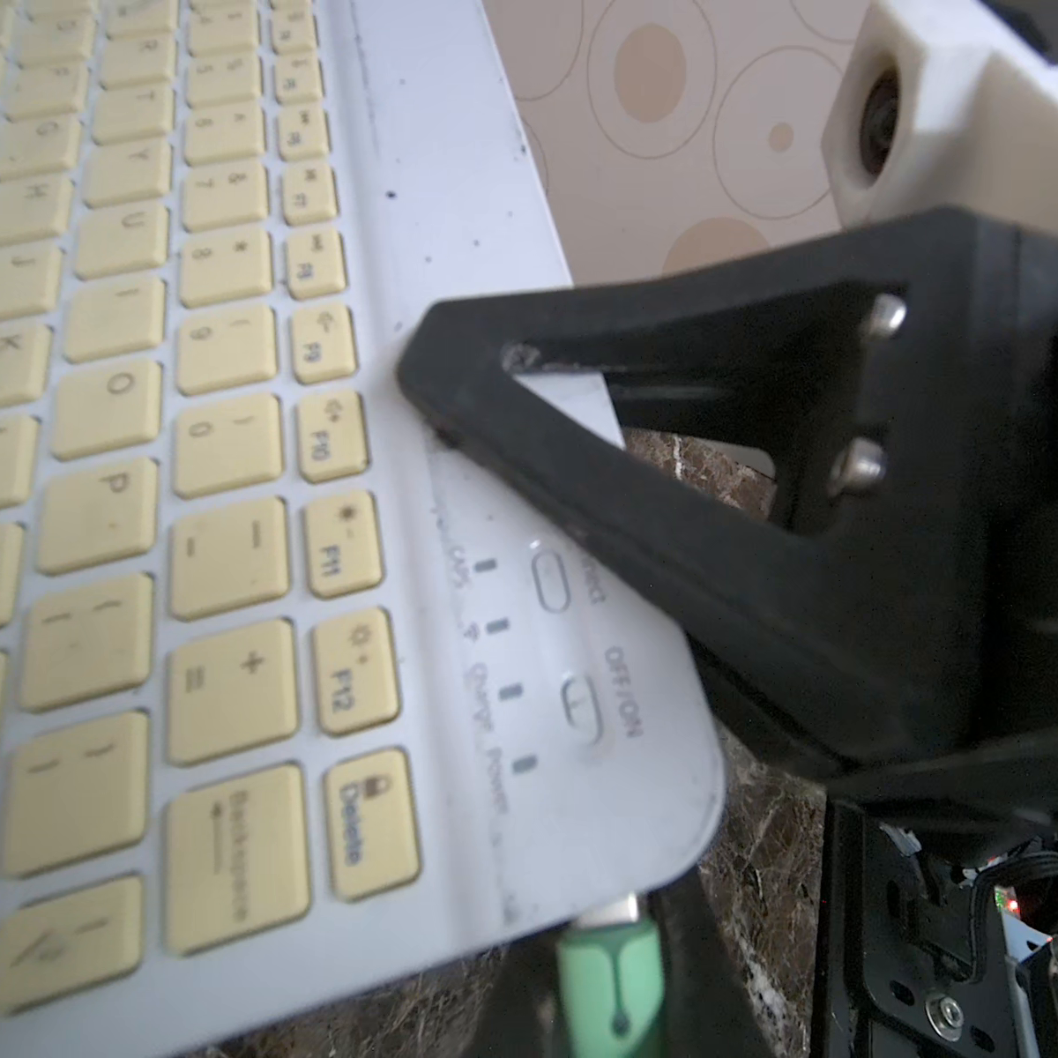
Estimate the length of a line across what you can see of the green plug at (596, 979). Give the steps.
Real size ≈ 1.2 cm
Edges: (558, 983), (664, 974)
Size in the image = sqrt((664 - 558)^2 + (983 - 974)^2) = 106 px
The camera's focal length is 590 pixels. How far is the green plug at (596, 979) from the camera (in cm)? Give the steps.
Distance from the camera = focal length * real size / size in the image = 590 * 1.2 / 106 = 6.7 cm
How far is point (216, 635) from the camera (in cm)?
7.4
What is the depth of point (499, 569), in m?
0.080
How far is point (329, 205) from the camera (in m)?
0.106
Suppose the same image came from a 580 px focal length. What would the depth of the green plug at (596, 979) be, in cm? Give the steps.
Distance from the camera = focal length * real size / size in the image = 580 * 1.2 / 106 = 6.6 cm
